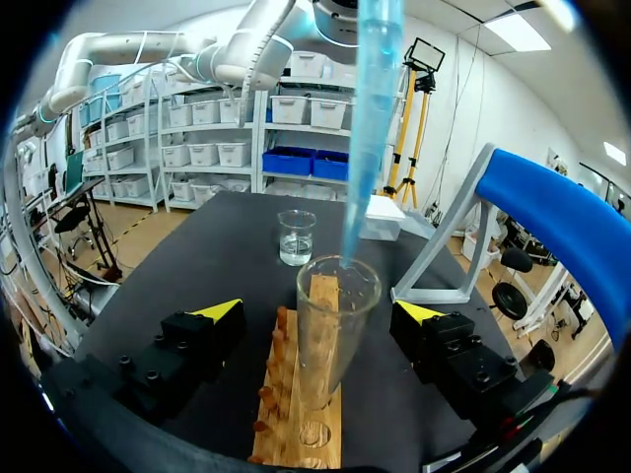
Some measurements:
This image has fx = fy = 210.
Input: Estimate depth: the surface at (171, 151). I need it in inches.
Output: Roughly 62.7 inches
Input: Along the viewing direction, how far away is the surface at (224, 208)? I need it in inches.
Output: Roughly 21.1 inches
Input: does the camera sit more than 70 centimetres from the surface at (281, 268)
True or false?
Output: False
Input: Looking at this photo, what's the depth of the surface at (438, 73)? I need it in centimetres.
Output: Roughly 156.2 centimetres
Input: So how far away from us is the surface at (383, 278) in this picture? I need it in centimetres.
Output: Roughly 36.1 centimetres
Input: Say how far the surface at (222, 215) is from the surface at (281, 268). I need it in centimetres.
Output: Roughly 25.6 centimetres
